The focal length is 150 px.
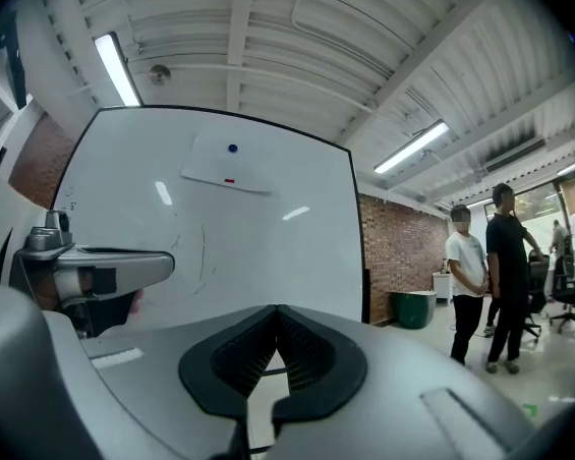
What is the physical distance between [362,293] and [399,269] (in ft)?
9.68

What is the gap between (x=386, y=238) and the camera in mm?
2706

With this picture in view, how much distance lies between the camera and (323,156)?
625 millimetres

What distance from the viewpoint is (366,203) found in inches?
106.78

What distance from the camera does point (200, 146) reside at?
421 mm

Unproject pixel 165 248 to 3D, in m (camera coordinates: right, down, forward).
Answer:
(-0.314, 0.048, 0.328)

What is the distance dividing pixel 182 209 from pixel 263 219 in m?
0.23

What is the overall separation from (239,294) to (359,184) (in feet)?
9.82

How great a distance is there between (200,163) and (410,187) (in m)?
4.23

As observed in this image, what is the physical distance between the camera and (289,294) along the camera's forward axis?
44.0 centimetres

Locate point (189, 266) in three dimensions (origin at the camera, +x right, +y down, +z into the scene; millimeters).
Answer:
(-250, 93, 345)

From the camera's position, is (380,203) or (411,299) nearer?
(411,299)

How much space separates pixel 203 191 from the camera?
399mm

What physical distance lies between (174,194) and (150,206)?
0.08 metres

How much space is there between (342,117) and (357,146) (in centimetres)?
62.5

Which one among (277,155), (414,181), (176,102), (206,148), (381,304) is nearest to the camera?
(206,148)

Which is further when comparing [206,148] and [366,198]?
[366,198]

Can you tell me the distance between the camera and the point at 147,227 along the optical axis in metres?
0.32

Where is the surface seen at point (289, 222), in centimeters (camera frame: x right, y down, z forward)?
(0.7, -2.4, 48.9)

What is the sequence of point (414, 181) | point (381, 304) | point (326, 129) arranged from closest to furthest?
point (326, 129), point (381, 304), point (414, 181)

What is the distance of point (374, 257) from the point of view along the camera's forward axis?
2.50m

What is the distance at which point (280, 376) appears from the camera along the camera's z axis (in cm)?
36.7

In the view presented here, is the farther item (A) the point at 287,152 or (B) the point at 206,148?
(A) the point at 287,152
